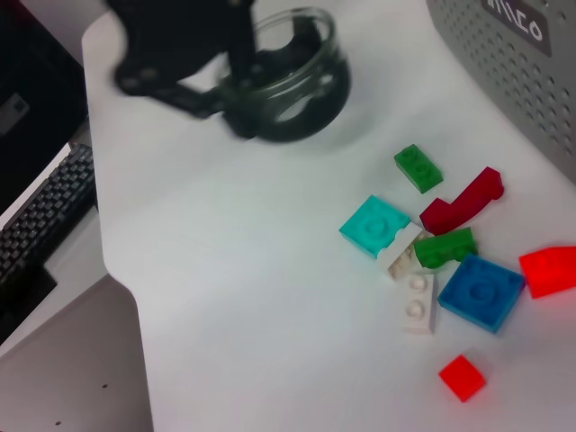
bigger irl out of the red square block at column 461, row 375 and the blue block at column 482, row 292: the blue block
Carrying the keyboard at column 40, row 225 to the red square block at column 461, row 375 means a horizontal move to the right in the frame.
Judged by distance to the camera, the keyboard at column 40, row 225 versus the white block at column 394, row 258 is farther.
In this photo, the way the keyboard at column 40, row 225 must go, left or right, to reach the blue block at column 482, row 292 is right.
